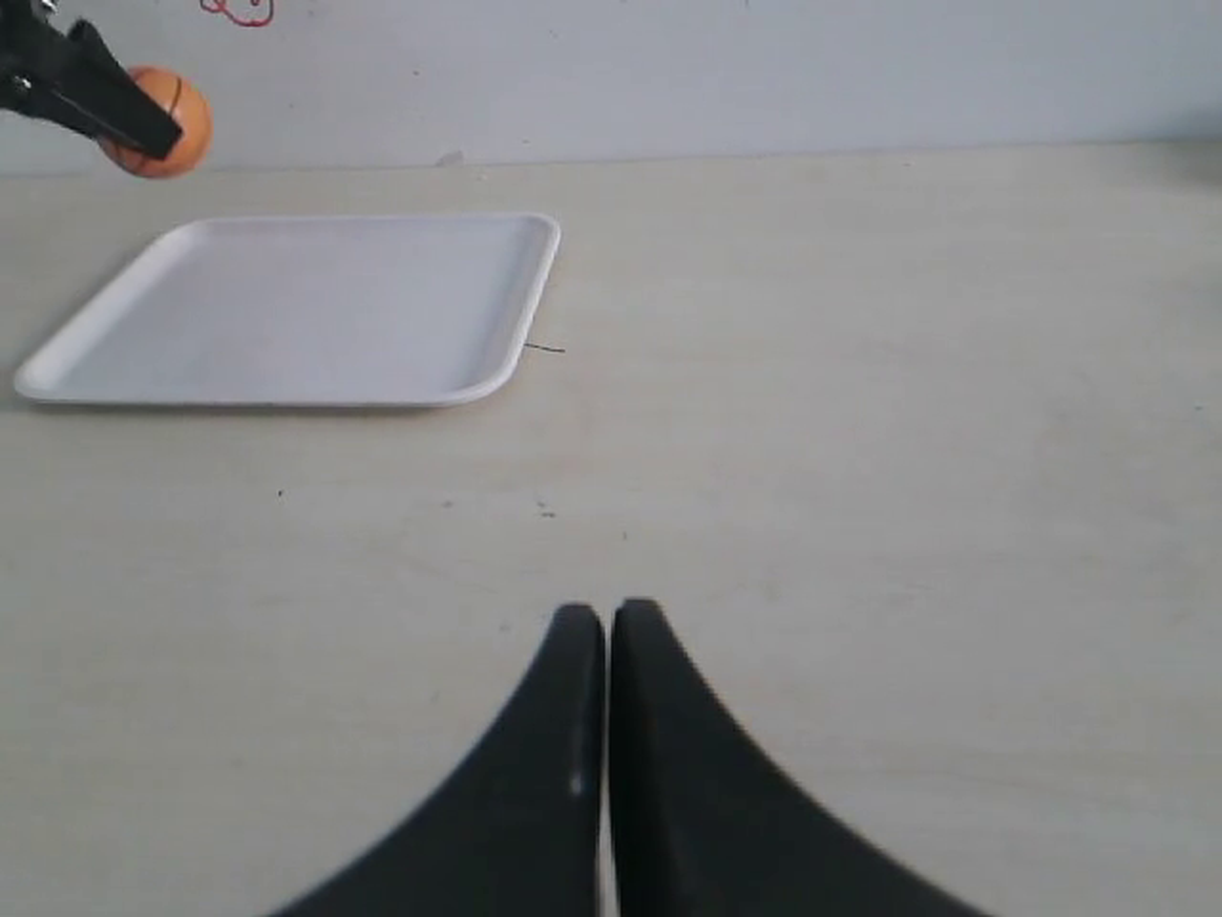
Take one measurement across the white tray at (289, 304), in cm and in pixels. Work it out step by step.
Real size ≈ 25.5 cm
Opposite edges: (79, 309), (535, 309)
Apparent size = 535 − 79 = 456 px
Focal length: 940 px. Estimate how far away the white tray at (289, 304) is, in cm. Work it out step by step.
Distance = focal length × real size ÷ apparent size = 940 × 25.5 ÷ 456 = 52.6 cm
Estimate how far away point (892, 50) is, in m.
0.604
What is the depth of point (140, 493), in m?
0.406
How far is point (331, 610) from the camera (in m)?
0.345
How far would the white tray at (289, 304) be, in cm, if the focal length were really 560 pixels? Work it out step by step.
Distance = focal length × real size ÷ apparent size = 560 × 25.5 ÷ 456 = 31.3 cm
